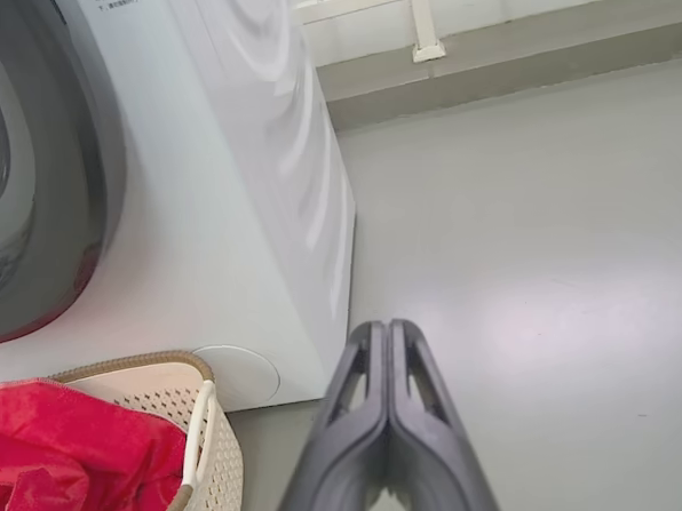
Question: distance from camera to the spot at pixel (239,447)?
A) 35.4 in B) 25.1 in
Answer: B)

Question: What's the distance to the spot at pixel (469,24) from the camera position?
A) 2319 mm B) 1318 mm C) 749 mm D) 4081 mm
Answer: B)

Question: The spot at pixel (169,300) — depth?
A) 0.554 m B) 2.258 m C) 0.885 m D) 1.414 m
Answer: A)

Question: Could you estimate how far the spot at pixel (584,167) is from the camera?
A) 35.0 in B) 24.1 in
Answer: A)

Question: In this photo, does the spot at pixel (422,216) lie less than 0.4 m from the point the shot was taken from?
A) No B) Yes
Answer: A)

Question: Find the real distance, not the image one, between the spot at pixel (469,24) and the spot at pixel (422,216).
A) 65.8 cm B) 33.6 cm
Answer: A)

